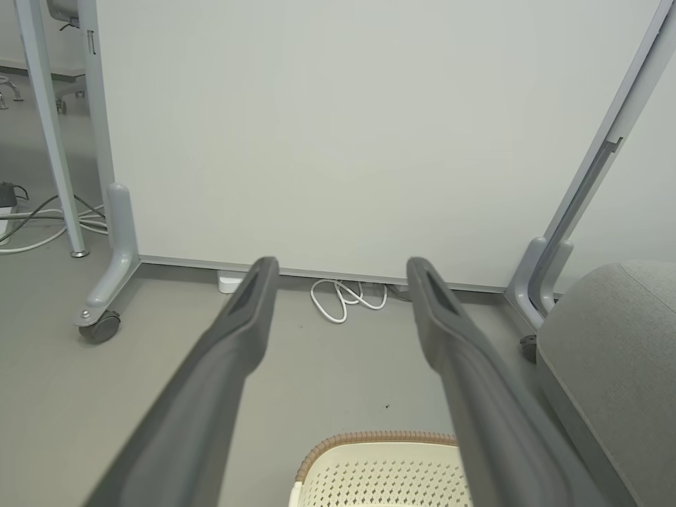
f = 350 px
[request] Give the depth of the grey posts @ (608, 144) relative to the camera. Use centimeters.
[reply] About 69.7 cm from the camera.
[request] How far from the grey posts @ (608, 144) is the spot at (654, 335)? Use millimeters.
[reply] Close to 458 mm.
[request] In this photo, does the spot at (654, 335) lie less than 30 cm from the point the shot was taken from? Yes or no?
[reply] No.
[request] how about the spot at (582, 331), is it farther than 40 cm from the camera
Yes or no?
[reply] Yes.
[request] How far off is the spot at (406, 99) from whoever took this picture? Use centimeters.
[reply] About 62.6 cm.
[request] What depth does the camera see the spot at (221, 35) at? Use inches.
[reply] I'd estimate 21.8 in.
